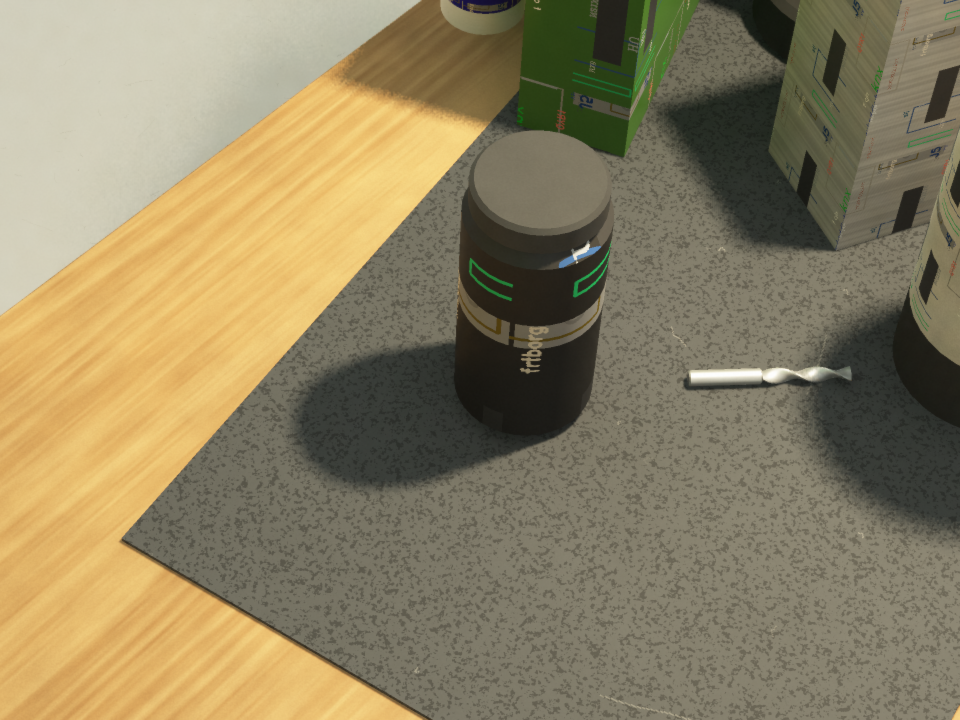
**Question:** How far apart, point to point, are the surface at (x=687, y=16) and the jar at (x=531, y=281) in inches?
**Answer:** approximately 12.0 in

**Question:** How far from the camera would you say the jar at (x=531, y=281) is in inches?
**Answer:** approximately 32.7 in

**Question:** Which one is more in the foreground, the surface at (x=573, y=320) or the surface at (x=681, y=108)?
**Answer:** the surface at (x=573, y=320)

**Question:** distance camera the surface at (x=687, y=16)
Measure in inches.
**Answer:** approximately 42.6 in

